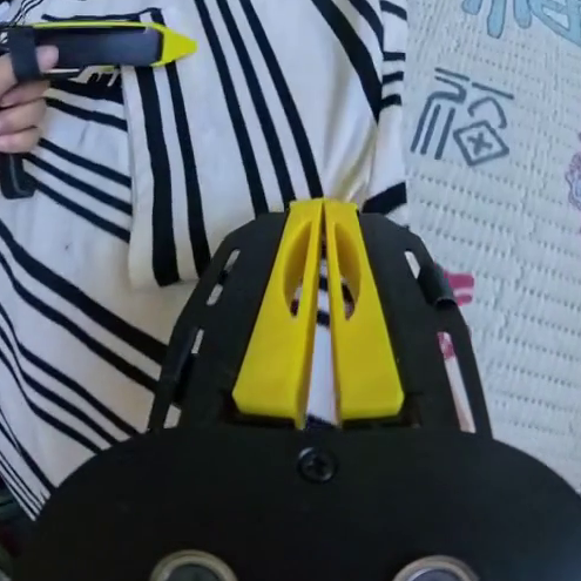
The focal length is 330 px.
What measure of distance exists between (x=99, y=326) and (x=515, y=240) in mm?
220

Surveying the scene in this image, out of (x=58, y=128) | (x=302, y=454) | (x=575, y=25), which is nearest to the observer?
(x=302, y=454)

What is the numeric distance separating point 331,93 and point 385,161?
50mm

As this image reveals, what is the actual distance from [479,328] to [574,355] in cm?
5.4

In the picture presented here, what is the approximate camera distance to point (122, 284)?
6.71 inches

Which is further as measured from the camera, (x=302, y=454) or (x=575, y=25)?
(x=575, y=25)

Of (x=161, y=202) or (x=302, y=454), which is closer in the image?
(x=302, y=454)

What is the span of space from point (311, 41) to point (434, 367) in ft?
0.61

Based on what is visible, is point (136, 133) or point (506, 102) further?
point (136, 133)

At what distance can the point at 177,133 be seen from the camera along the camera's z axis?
0.17 metres

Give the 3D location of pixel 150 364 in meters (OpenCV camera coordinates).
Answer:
(-0.072, 0.040, 0.165)

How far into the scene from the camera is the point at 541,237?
5.03 inches

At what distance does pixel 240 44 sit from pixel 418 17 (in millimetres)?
116

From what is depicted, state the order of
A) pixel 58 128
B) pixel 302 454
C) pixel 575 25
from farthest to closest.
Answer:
pixel 58 128 → pixel 575 25 → pixel 302 454

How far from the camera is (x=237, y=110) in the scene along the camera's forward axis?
16.2cm

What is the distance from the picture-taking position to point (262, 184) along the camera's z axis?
0.511 feet

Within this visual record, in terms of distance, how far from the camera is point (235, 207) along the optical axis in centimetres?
15.8

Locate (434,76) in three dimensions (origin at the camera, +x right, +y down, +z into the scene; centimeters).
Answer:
(7.9, -11.3, 14.2)

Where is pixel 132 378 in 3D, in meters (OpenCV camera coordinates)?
(-0.084, 0.050, 0.166)

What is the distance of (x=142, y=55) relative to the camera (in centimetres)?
15.8

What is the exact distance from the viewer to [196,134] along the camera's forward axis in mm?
167

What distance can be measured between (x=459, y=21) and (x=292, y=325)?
0.674ft

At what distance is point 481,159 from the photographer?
13.6 cm
